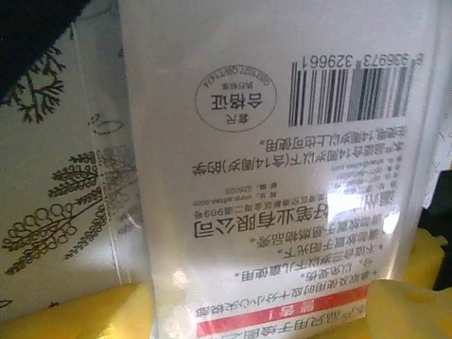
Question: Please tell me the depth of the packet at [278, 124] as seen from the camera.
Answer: 80 mm

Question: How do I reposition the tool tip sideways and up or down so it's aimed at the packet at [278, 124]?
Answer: 4 mm right / 44 mm up

